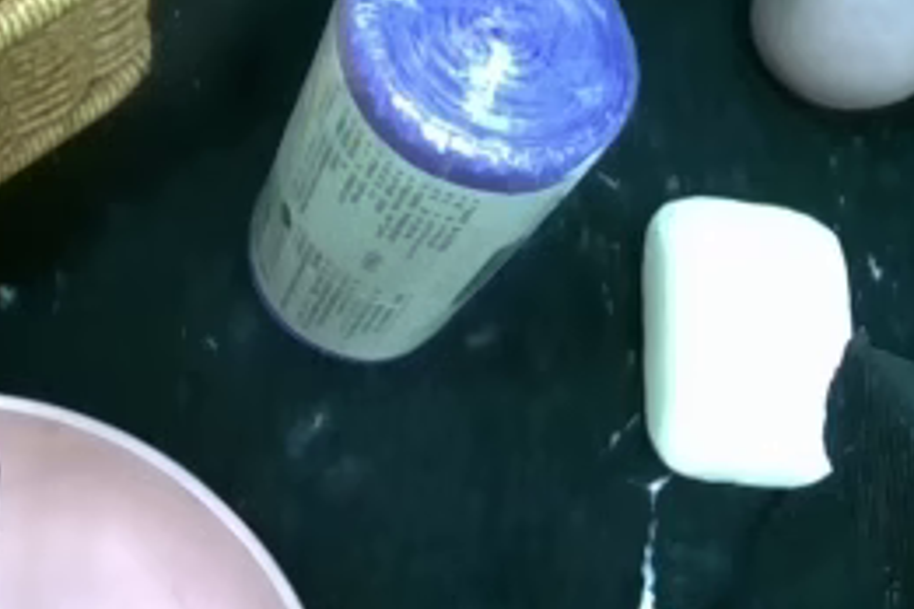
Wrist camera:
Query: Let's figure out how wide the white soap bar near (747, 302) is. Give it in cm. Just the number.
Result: 6.2
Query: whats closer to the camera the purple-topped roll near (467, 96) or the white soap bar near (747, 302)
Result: purple-topped roll
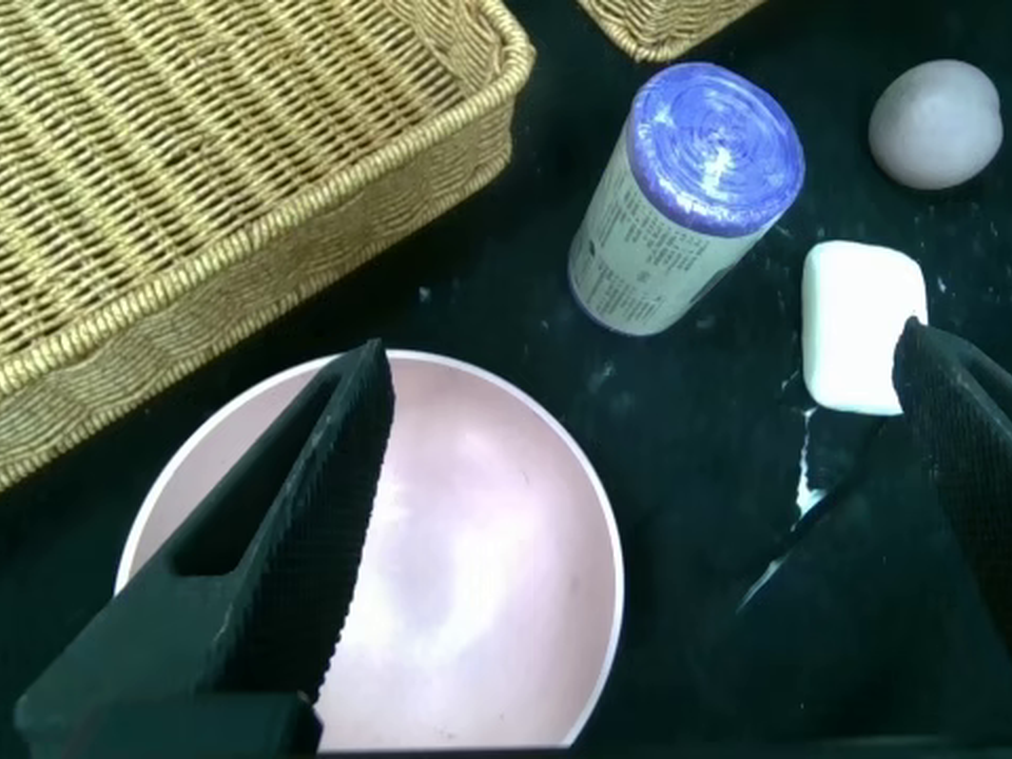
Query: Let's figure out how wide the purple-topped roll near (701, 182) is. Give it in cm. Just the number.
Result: 5.9
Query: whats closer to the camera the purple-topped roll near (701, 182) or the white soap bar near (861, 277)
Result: purple-topped roll
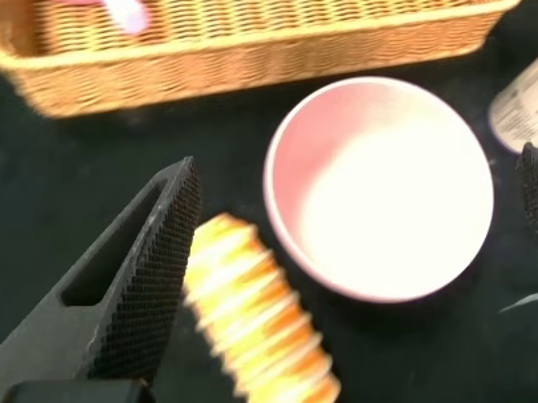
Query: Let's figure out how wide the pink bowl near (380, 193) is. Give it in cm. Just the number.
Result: 15.0
